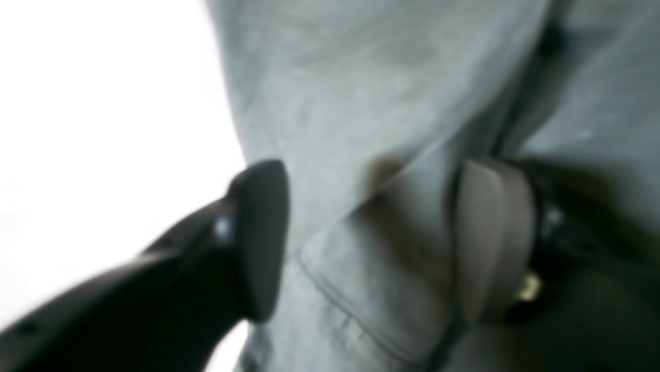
the spot at (202, 56) distance from viewpoint: 21 cm.
Distance (the spot at (142, 195), the spot at (95, 163)): 5 cm.
point-to-point distance the spot at (115, 14)–the spot at (80, 170): 10 cm.
the spot at (80, 170) vs the spot at (203, 71) nearer: The spot at (203, 71).
